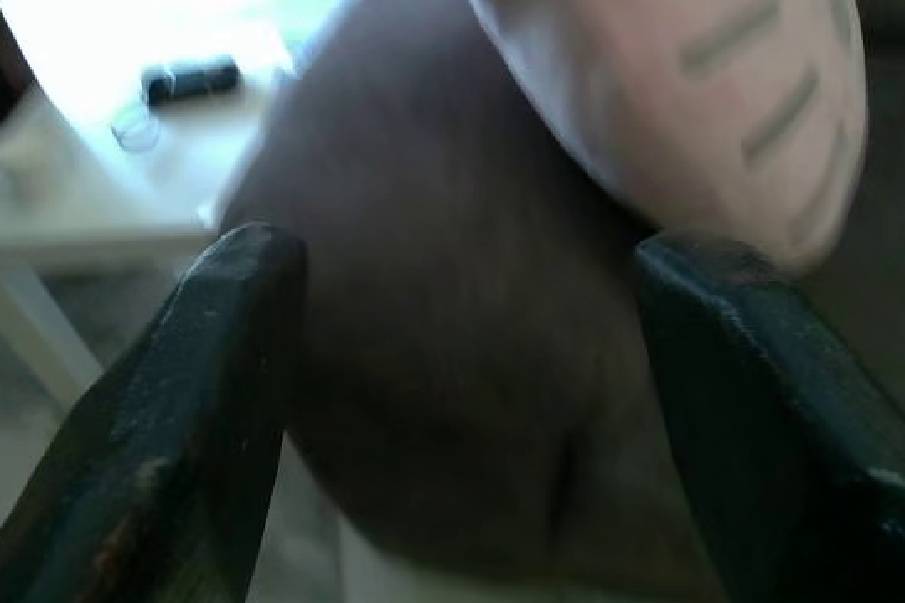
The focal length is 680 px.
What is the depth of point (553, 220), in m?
0.38
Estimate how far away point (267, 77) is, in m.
0.94
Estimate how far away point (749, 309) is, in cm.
7.1
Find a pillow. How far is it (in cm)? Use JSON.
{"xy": [654, 12], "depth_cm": 30.9}
